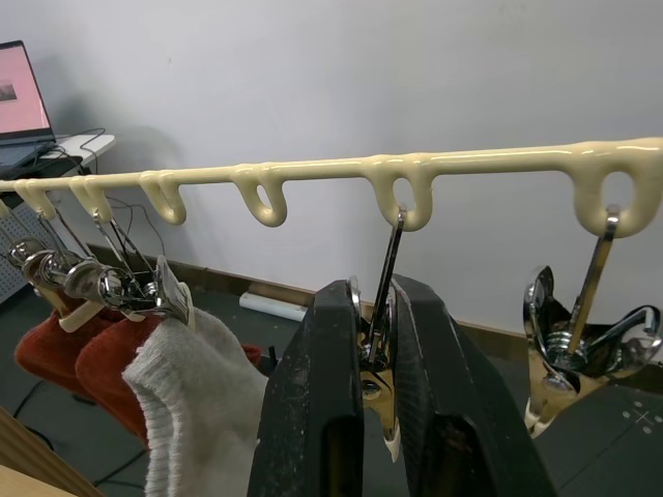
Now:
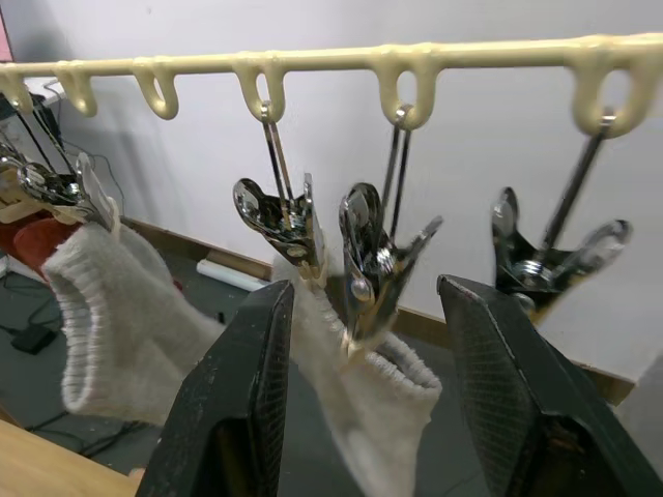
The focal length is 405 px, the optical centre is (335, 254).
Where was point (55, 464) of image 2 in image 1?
out of view
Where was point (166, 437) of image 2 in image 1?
on the gripper
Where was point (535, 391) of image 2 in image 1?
on the gripper
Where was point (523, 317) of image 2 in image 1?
on the gripper
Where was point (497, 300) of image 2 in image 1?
on the gripper
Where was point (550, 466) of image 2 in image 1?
on the gripper
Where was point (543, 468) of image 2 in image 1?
on the gripper
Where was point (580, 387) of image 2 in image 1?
on the gripper
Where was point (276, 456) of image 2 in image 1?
on the gripper
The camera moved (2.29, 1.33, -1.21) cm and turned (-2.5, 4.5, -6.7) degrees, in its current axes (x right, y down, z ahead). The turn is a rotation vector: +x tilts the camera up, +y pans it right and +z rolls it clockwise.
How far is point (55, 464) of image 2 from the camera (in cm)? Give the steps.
Same point in image 1: out of view, so can't triangulate
Depth by eye ≈ 29.9 cm
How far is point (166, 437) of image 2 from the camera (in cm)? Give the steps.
Same point in image 1: it moves with the camera, so can't triangulate
Depth by eye ≈ 6.0 cm
